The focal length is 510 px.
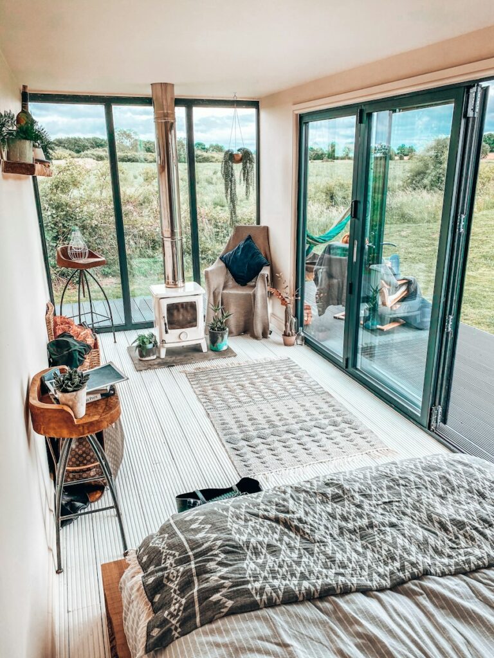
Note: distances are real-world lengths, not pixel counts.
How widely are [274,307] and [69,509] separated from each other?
133 inches

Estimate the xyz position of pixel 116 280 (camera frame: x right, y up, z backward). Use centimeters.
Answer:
(-136, 50, -526)

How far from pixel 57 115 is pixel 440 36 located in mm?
3474

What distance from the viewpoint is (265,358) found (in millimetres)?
4668

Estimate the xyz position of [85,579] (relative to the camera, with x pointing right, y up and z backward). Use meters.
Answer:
(-0.71, -1.10, -2.21)

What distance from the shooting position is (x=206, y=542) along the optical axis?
1.46 meters

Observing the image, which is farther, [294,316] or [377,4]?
[294,316]

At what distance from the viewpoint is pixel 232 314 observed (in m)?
5.19

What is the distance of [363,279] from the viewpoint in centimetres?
390

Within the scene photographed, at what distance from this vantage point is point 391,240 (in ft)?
11.6

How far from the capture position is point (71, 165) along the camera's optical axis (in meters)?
4.83

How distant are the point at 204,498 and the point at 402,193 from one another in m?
2.32

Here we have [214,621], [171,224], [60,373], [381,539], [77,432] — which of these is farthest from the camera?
[171,224]

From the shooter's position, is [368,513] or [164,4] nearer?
[368,513]

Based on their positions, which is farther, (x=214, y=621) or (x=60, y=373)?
(x=60, y=373)

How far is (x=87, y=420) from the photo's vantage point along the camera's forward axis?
6.66 ft

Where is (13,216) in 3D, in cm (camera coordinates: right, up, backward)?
(-122, 59, -264)

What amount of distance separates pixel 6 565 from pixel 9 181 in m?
1.97

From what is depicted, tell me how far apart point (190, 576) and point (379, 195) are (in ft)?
9.82

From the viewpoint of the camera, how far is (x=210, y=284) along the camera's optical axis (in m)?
5.03

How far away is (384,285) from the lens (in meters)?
3.70

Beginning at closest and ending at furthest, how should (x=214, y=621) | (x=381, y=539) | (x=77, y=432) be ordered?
1. (x=214, y=621)
2. (x=381, y=539)
3. (x=77, y=432)

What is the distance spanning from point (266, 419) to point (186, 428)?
1.83 ft
